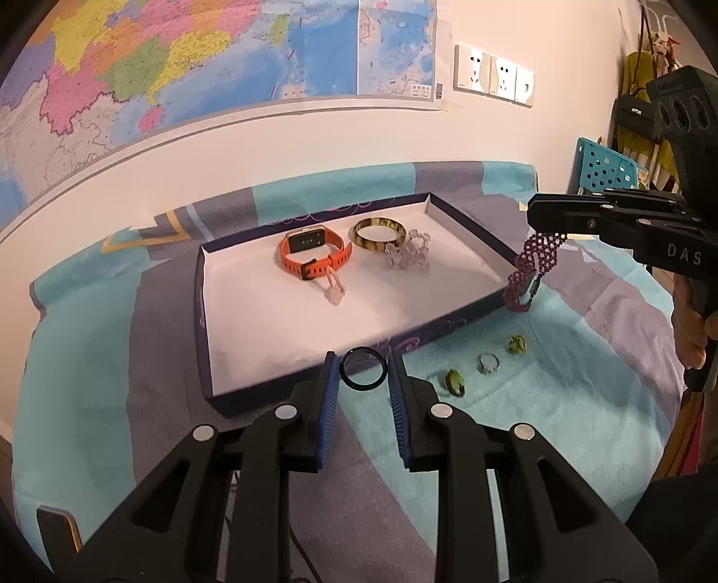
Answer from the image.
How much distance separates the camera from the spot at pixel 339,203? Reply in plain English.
388 mm, roughly.
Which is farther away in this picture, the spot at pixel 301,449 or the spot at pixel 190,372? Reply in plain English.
The spot at pixel 190,372 is further away.
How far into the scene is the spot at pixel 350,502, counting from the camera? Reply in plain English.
Depth: 124 mm.
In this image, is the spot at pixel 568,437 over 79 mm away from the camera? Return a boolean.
true
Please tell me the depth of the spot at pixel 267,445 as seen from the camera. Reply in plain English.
It's about 63 mm away.
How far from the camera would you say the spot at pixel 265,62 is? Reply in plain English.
The depth is 237 mm.
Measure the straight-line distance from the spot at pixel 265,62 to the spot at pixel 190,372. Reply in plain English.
That's roughly 349 mm.
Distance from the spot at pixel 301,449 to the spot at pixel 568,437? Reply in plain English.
I'd say 197 mm.
